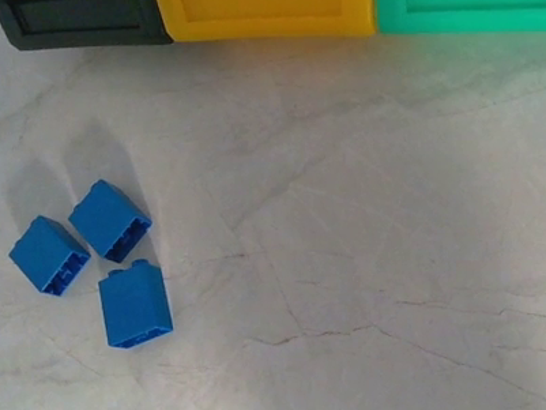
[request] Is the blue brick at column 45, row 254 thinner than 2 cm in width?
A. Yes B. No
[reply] B
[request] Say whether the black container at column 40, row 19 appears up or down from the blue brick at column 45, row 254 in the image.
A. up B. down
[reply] A
